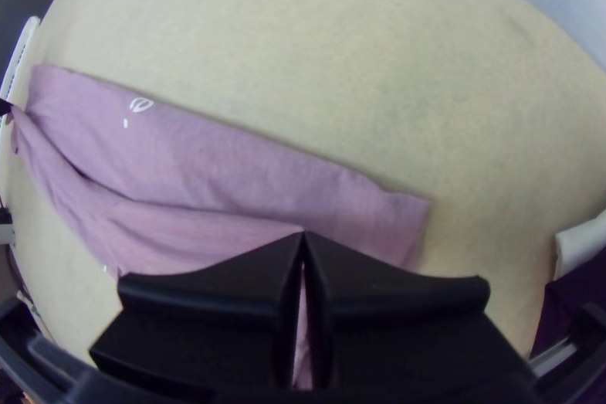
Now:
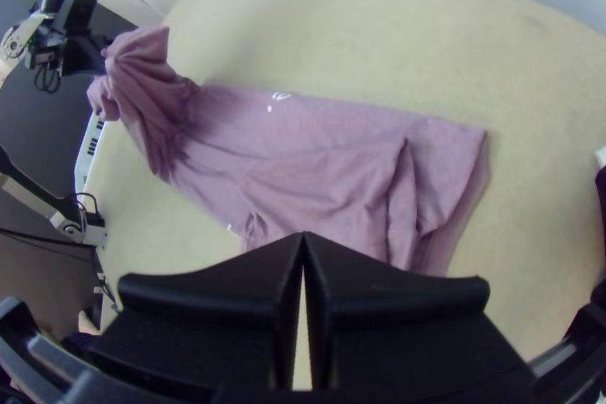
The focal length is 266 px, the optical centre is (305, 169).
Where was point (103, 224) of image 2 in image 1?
[10, 220]
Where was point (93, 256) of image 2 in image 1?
[8, 254]
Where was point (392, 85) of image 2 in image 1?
[280, 114]
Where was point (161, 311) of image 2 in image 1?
on the gripper
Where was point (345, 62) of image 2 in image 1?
[221, 65]
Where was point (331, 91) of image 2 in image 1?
[197, 110]
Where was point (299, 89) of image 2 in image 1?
[162, 100]
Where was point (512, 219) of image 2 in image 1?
hidden
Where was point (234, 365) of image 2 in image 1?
on the gripper
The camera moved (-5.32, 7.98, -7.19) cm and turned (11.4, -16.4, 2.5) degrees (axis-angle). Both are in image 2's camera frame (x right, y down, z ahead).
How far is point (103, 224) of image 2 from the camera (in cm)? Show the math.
Match in image 1: (10, 220)
Lens distortion: too large to triangulate
Depth ≈ 50.6 cm
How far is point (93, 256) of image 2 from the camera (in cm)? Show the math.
Match in image 1: (8, 254)
Lens distortion: too large to triangulate
Depth ≈ 51.3 cm
